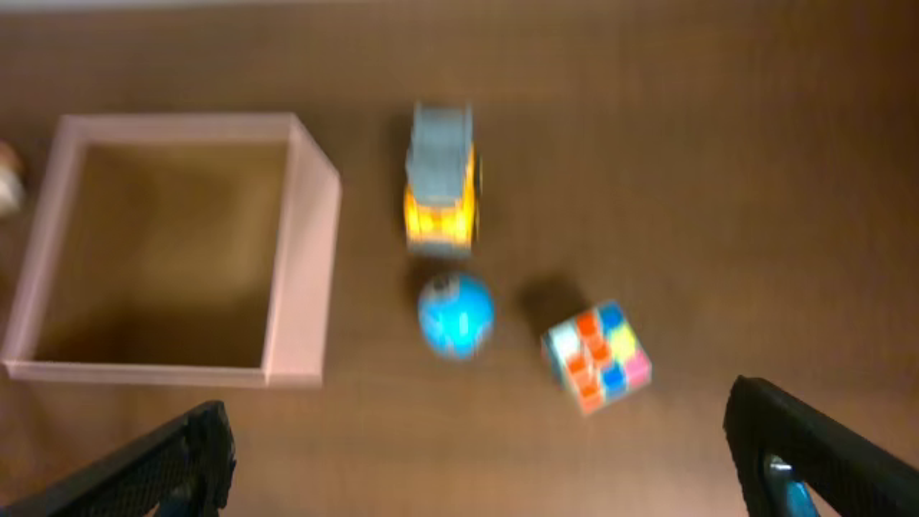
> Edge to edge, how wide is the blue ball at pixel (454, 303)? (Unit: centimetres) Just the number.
5.6
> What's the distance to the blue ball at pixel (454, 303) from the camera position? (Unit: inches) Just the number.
13.7
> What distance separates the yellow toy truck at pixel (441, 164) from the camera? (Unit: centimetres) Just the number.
35.8
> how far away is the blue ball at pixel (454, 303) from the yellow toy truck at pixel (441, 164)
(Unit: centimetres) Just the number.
10.7
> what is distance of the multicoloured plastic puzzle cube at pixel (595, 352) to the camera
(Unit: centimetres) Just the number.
33.4
